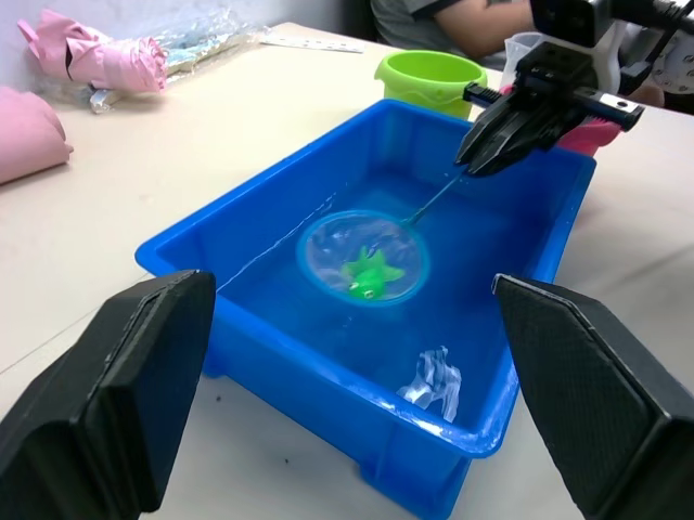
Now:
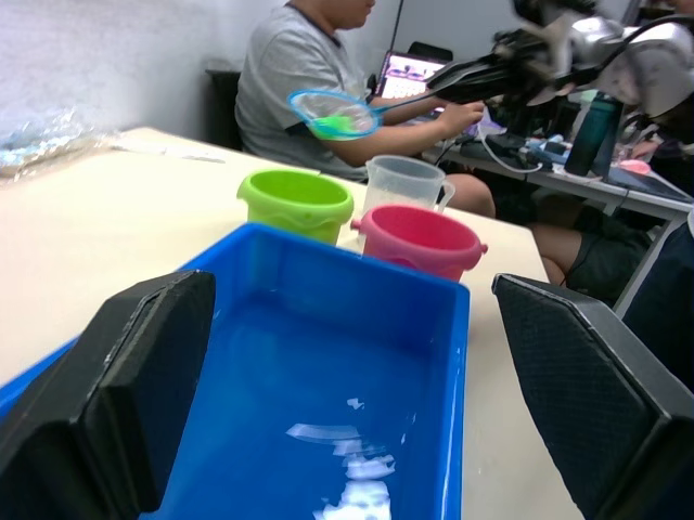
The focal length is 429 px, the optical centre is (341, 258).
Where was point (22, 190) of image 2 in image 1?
[197, 83]
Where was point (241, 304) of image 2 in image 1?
[375, 175]
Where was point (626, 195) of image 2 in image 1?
out of view
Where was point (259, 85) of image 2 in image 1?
out of view
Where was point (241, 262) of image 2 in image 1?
[377, 135]
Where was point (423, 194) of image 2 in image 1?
hidden
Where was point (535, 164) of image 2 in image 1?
out of view
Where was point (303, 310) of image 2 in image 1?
[430, 181]
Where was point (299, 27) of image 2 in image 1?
out of view
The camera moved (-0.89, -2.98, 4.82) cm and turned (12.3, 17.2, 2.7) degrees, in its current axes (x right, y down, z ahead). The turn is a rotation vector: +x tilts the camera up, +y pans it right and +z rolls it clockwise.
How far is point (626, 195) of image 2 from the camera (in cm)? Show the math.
Match in image 1: out of view, so can't triangulate
Depth ≈ 108.0 cm
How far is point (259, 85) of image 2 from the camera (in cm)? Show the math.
Match in image 1: out of view, so can't triangulate
Depth ≈ 98.5 cm
